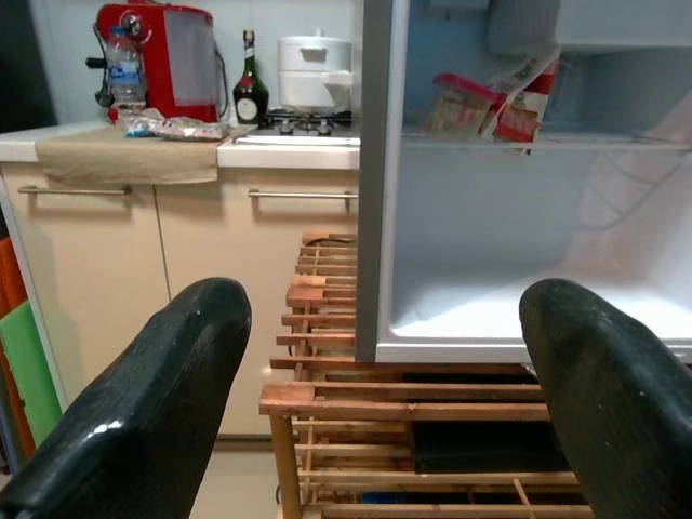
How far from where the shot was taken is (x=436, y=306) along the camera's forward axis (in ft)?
1.711

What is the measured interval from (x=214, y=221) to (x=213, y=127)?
0.621ft

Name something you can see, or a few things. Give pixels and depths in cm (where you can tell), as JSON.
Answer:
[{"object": "water bottle", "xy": [125, 77]}, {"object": "red appliance", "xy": [151, 58], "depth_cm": 101.9}, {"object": "dark bottle", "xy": [250, 88], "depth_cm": 114.0}, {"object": "white pot", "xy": [317, 69], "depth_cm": 100.8}, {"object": "beige kitchen counter", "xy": [130, 152], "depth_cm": 79.7}]

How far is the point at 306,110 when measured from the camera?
1.050 meters

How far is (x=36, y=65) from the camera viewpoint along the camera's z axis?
1.141 metres

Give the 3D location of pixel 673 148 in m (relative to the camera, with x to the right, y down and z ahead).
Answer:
(0.376, -0.128, 0.497)

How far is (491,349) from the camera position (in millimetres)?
465

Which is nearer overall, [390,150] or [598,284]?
[390,150]

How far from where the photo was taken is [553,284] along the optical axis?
9.3cm

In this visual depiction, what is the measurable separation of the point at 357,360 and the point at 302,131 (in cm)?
55.2

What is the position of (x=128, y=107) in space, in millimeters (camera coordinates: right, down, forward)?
(-482, -337, 965)

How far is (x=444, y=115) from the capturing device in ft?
1.561

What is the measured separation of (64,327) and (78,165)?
37.2cm

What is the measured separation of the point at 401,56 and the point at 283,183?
501 millimetres

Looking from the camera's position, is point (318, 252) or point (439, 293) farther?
point (318, 252)

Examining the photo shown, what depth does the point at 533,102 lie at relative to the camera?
1.588 ft

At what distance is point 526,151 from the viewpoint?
56.1 cm
